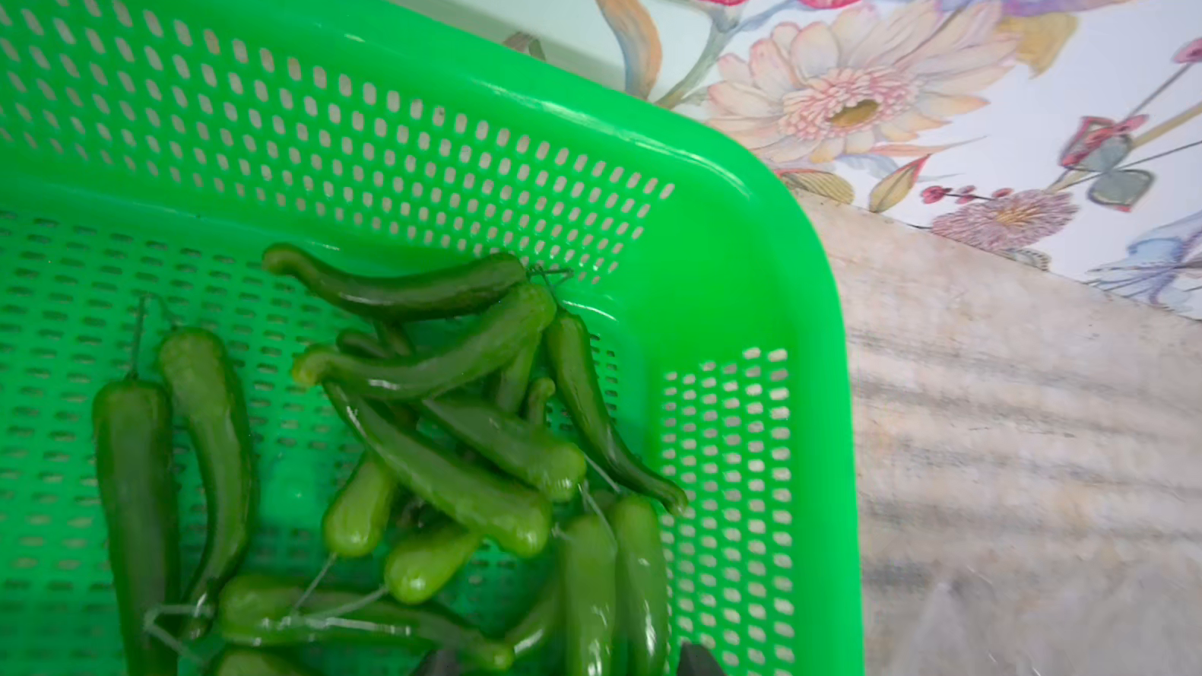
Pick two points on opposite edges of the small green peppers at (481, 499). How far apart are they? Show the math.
True span ≈ 7.1 cm
Edge pixels: (363, 438), (549, 535)
Span in the image = √((549 − 363)² + (535 − 438)²) = 210 px
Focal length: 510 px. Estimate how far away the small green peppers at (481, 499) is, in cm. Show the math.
Depth = focal length × true span / span in the image = 510 × 7.1 / 210 = 17.2 cm
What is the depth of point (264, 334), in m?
0.21
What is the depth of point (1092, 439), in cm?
40.0
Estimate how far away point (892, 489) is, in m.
0.32
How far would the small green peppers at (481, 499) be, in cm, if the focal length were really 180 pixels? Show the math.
Depth = focal length × true span / span in the image = 180 × 7.1 / 210 = 6.1 cm
